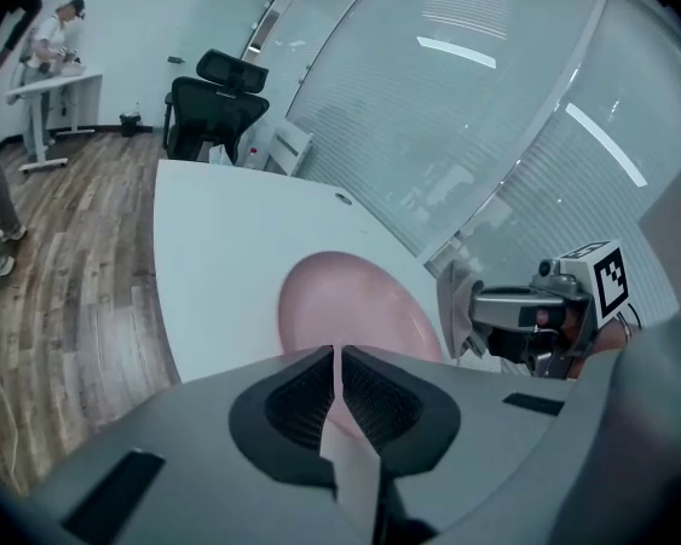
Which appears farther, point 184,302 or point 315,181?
point 315,181

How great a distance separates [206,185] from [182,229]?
0.127 meters

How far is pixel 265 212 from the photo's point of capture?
30.4 cm

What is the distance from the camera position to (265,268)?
23.0 centimetres

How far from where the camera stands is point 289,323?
20.0 cm

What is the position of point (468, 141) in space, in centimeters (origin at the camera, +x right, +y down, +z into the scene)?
(36.5, -36.3, 37.7)

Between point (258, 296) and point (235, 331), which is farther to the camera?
point (258, 296)

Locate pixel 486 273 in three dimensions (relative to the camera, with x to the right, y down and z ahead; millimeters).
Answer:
(409, 8, 434)

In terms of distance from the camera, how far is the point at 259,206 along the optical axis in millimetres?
305

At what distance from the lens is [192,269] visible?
16.9cm

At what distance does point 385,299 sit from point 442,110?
0.589 meters

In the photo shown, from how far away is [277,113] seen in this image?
33.63 inches

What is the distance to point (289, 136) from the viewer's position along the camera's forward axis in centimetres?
79.3

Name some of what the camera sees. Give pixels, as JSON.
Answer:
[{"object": "office chair", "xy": [221, 99]}]

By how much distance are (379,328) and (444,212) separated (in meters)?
0.414

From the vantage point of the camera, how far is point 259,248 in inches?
9.62

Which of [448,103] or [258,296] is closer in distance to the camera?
[258,296]

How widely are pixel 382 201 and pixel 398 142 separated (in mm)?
211
